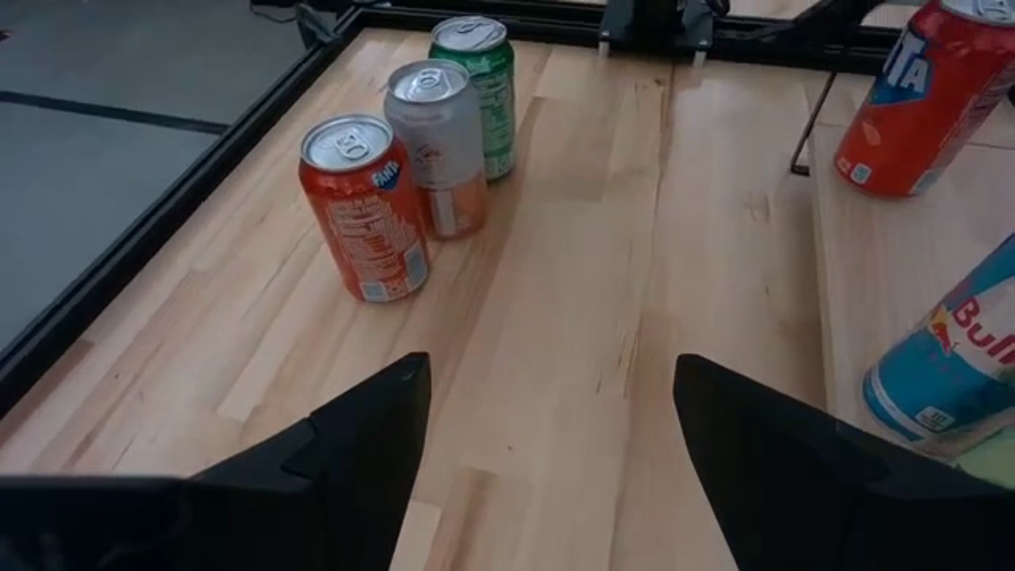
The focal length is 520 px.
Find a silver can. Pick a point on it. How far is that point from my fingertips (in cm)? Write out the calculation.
Where the fingertips would meet: at (558, 380), depth ≈ 11.0 cm
Silver can: at (432, 102), depth ≈ 32.5 cm
Forward = object depth − fingertip depth = 32.5 − 11.0 = 21.5 cm
Right of the fingertips ≈ -6.0 cm
Down from the fingertips ≈ -13.8 cm
Distance = √(forward² + right² + down²) = √(21.5² + (-6.0)² + (-13.8)²) = 26.2 cm
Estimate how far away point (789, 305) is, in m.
0.366
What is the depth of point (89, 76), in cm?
232.4
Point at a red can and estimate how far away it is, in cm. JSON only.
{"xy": [354, 165], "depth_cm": 28.5}
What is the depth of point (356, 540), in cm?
6.8
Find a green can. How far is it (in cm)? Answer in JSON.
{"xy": [470, 37], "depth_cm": 36.8}
